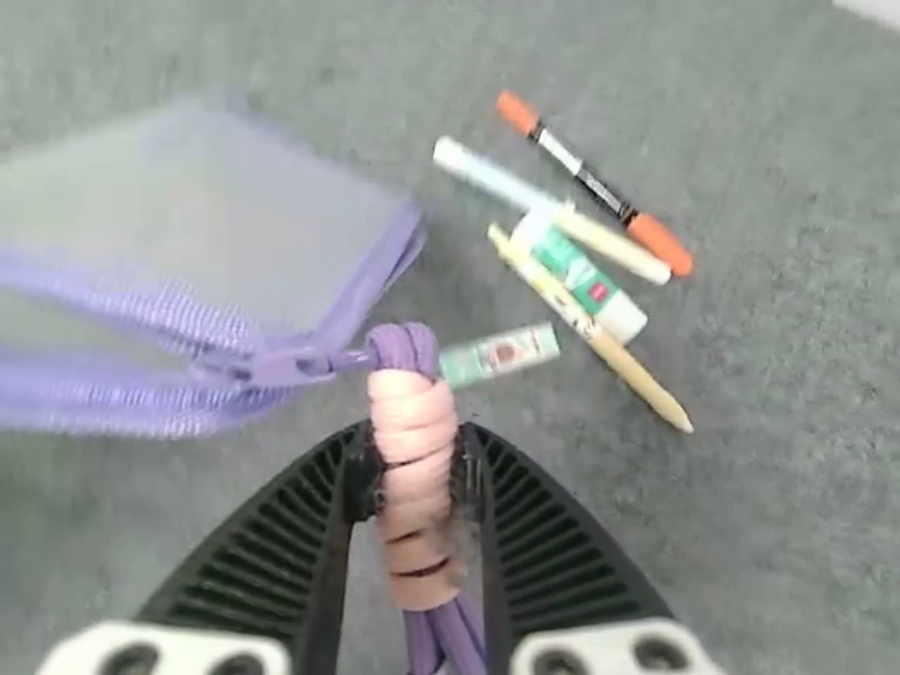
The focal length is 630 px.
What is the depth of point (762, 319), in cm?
33.7
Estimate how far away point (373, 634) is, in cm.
27.7
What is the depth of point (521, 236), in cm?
32.5
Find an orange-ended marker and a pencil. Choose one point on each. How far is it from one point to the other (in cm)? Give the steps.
Orange-ended marker: pixel (641, 225), depth ≈ 33.3 cm
Pencil: pixel (536, 274), depth ≈ 32.3 cm
Offset in the image plane ≈ 6.3 cm
Depth offset = 33.3 − 32.3 = 1.0 cm
Distance = √(offset in the image plane² + depth offset²) = √(6.3² + 1.0²) = 6.4 cm
